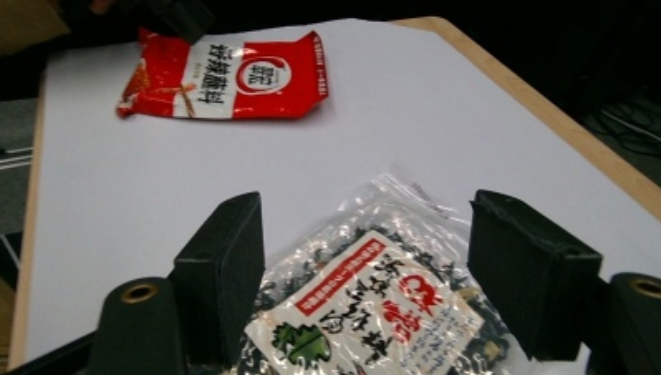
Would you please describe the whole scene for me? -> Two packages are resting on a white table with light wooden edging. A clear bag with dark, dried contents and a printed label lies between two black gripper jaws, while a red and white packet lies farther back. The area around the table is mostly dark, with some cables visible on the right.
How far off is pixel <476, 344> from the seaweed bag at <375, 316>, in cm? Number only. -> 6.7
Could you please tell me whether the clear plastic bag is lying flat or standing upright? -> The clear plastic bag is lying flat on the table.
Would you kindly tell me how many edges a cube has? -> Twelve edges
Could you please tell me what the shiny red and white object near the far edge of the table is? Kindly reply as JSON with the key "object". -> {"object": "food packet"}
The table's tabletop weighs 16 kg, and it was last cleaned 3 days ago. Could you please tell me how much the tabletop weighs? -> 16 kg
How far into the scene is pixel <476, 344>, counting from the camera, in cm? Number only. -> 22.6
